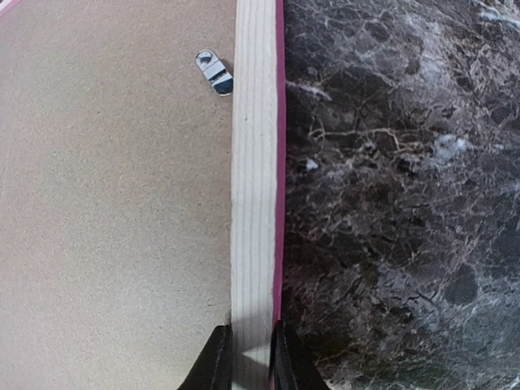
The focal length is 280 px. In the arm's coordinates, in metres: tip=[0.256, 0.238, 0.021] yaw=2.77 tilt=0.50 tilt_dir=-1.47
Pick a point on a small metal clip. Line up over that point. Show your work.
Small metal clip: pixel (210, 64)
Spot straight below the gripper: (253, 336)
Offset right in the image ≈ -0.014 m
Offset up in the image ≈ 0.099 m
Image right, in the arm's axes = (cos(yaw), sin(yaw)) = (cos(2.77), sin(2.77)) = (-0.932, 0.363)
Image up, in the arm's axes = (-sin(yaw), cos(yaw)) = (-0.363, -0.932)
Move = offset right × image right + offset up × image up = -0.014 × (-0.932, 0.363) + 0.099 × (-0.363, -0.932) = (-0.023, -0.097) m
Goal = tip + move = (0.256, 0.238) + (-0.023, -0.097) = (0.233, 0.141) m
Distance to move = √((-0.023)² + (-0.097)²) = 0.100 m
Lined up already (within 0.02 m)? 0.100 ≥ 0.02, so no
